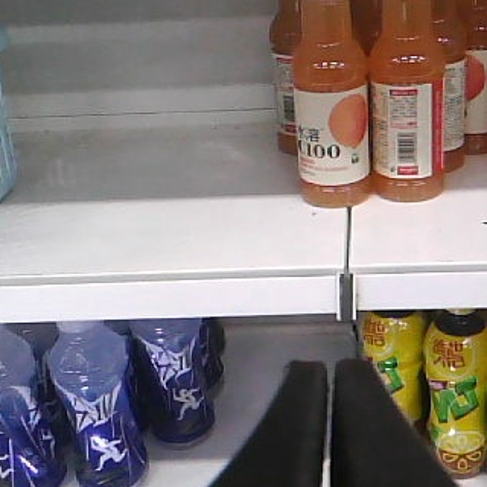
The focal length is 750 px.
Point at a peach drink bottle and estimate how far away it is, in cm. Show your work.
Position in the image: (408, 64)
Opposite edges: (370, 79), (443, 79)
Apparent size = 443 - 370 = 73 px
Actual size ~ 5.9 cm
Distance = focal length * actual size / apparent size = 750 * 5.9 / 73 = 60.6 cm
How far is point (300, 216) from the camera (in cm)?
64.2
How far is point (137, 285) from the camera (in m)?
0.563
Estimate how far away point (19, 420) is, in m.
0.720
